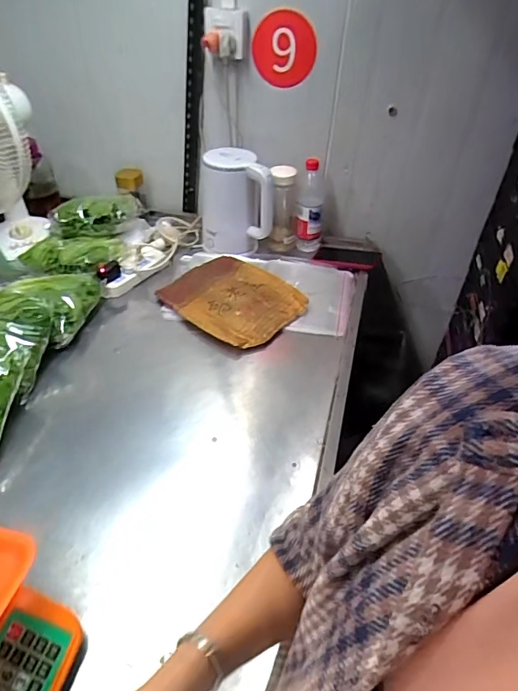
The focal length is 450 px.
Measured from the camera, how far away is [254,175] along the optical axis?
100.2 cm

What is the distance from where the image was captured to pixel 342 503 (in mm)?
316

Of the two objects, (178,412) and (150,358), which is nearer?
(178,412)

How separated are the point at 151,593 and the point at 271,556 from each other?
0.713ft

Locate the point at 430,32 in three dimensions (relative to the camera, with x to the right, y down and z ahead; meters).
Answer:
(0.343, -0.624, 0.902)

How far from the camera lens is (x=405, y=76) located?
3.159 feet

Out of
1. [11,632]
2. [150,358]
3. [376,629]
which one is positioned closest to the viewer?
[376,629]

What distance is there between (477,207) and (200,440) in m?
0.915

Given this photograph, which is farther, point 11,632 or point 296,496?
point 296,496

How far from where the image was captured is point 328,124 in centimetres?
106.4

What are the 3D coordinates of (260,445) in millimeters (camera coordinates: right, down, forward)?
(3, 162, 734)

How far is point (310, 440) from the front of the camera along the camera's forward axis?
28.91 inches

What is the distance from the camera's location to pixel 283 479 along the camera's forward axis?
0.686m

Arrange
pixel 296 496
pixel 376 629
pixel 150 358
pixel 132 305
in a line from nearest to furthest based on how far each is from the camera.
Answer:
pixel 376 629 < pixel 296 496 < pixel 150 358 < pixel 132 305

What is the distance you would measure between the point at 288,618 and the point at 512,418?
29.9 centimetres

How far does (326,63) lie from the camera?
1015 mm

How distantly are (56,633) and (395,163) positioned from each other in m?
1.089

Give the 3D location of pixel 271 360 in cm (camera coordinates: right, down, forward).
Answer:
(2.3, 3.0, 87.5)

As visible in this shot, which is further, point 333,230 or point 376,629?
point 333,230

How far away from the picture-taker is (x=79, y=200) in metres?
1.067

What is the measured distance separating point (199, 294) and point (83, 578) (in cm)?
59.4

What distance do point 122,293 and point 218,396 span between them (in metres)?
0.378

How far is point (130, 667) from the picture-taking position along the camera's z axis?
501mm
